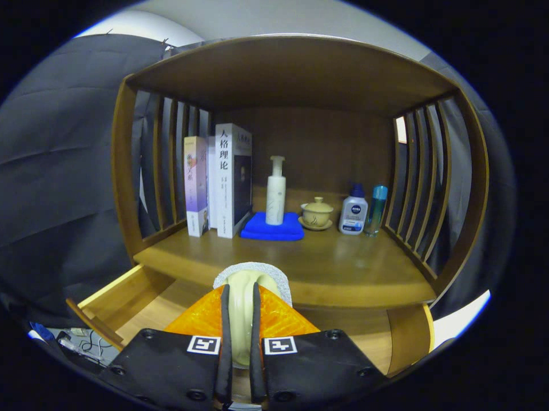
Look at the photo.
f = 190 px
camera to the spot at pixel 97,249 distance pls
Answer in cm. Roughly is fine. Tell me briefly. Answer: The spot at pixel 97,249 sits about 53 centimeters away.
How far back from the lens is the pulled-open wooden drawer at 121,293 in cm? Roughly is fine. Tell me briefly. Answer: 20 centimeters or so.
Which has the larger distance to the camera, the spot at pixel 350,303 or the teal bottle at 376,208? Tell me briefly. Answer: That would be the teal bottle at 376,208.
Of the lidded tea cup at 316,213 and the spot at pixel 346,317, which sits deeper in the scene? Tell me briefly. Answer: The lidded tea cup at 316,213 sits farther back.
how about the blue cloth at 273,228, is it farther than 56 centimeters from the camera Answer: No.
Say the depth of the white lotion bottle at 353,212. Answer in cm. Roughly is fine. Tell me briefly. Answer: I'd say 42 centimeters.
